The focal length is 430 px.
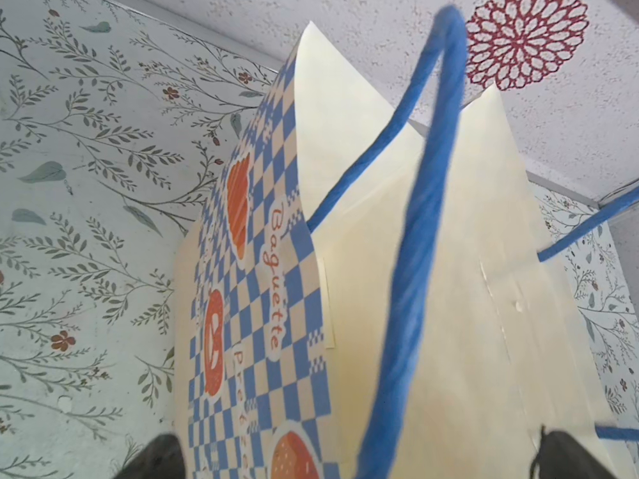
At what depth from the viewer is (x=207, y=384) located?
0.819ft

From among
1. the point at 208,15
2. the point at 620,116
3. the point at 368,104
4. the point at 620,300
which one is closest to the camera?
the point at 368,104

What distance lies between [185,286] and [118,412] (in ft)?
0.328

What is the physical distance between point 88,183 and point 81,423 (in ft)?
0.602

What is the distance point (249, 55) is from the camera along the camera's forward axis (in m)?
0.538

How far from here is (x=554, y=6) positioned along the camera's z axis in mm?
495

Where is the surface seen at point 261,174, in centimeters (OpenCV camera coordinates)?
(-2.5, -2.7, 19.3)

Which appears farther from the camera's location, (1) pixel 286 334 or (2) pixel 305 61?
(2) pixel 305 61

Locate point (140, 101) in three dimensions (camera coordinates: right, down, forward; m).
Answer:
(-0.178, -0.132, 0.452)

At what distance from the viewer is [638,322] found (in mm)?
774

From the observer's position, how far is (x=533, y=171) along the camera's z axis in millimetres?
765

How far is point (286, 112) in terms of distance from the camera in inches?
6.99

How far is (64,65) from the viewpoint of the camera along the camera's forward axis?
431 millimetres

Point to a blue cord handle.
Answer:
(428, 231)

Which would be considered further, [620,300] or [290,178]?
[620,300]

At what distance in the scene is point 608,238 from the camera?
30.61 inches

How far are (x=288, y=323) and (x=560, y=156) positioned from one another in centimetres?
76.0

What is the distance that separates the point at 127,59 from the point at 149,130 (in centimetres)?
8.1
